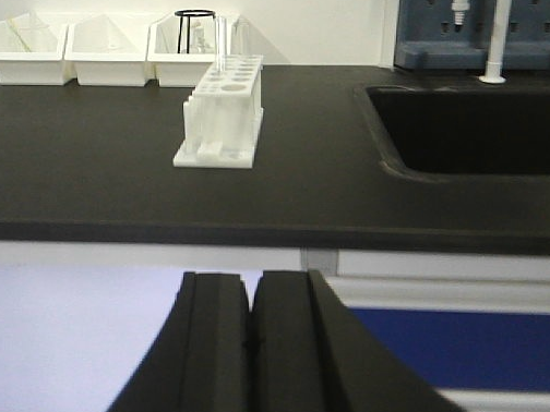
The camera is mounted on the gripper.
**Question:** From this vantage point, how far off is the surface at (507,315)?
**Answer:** About 59.0 centimeters.

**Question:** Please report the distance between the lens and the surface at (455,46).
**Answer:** Maybe 112.8 centimeters.

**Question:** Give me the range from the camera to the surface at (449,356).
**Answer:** 61.5 centimeters from the camera.

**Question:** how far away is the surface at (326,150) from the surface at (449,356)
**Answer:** Somewhere around 28.4 centimeters.

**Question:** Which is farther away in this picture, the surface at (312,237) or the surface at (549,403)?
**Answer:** The surface at (549,403) is further.

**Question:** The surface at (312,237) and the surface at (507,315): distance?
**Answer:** 22.6 centimeters

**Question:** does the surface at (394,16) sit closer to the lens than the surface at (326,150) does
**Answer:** Nope

